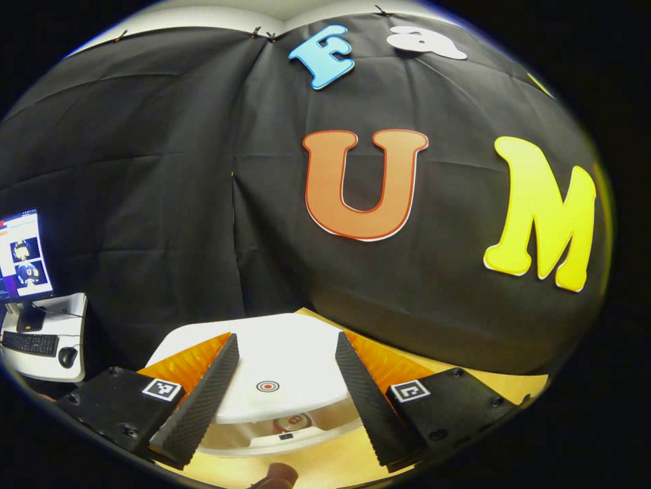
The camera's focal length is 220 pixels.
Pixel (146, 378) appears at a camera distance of 0.052 m.
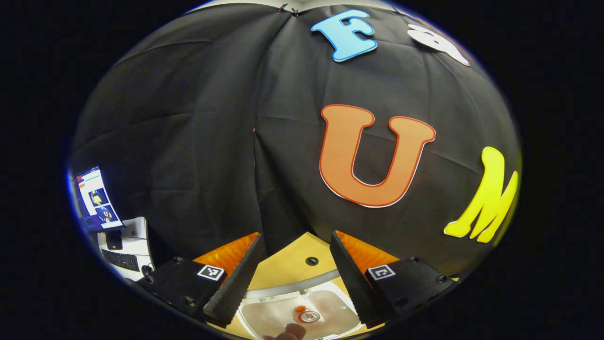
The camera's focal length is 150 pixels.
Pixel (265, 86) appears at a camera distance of 0.474 m.
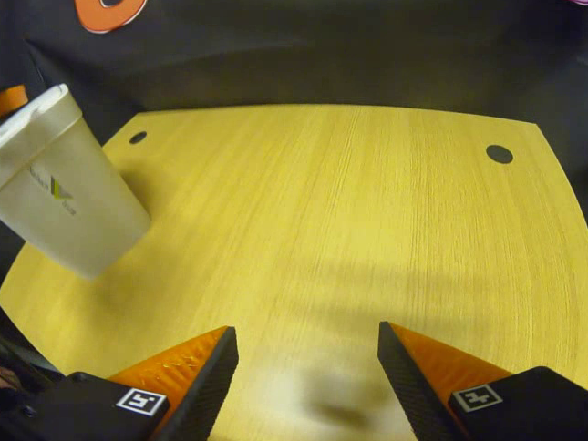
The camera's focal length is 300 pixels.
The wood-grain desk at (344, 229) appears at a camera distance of 0.389 m.
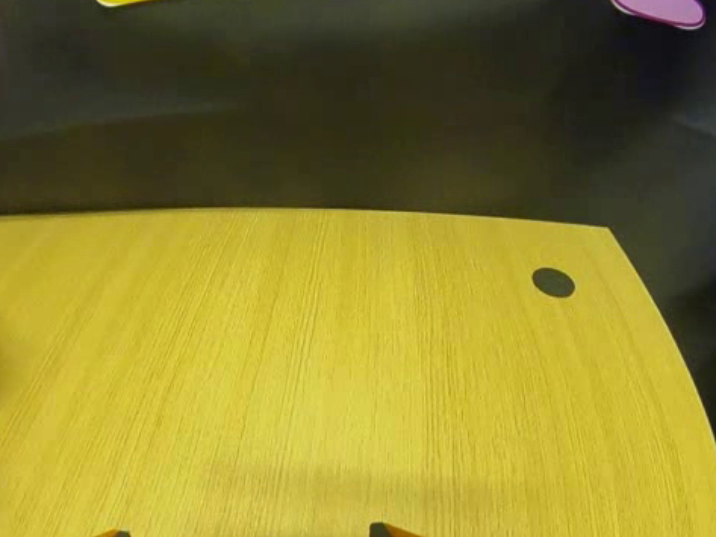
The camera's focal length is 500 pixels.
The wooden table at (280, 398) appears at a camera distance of 0.400 m.
